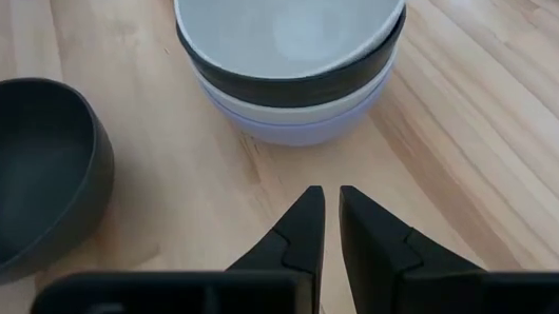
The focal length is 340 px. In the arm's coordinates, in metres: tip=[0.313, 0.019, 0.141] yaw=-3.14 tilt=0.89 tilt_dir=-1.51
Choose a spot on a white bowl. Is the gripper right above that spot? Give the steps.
White bowl: at (285, 1)
Spot straight below the gripper: (332, 275)
Error right in the picture ≈ -0.030 m
Error up in the picture ≈ 0.182 m
Picture right, in the arm's axes = (cos(yaw), sin(yaw)) = (cos(-3.14), sin(-3.14)) = (-1.000, -0.002)
Picture up, in the arm's axes = (-sin(yaw), cos(yaw)) = (0.002, -1.000)
Move = error right * picture right + error up * picture up = -0.030 * (-1.000, -0.002) + 0.182 * (0.002, -1.000) = (0.030, -0.182) m
Target = tip + move = (0.313, 0.019) + (0.030, -0.182) = (0.343, -0.163) m
Length of the move = sqrt(0.030^2 + (-0.182)^2) = 0.184 m
Lined up (within 0.02 m)? 0.184 >= 0.02, so no
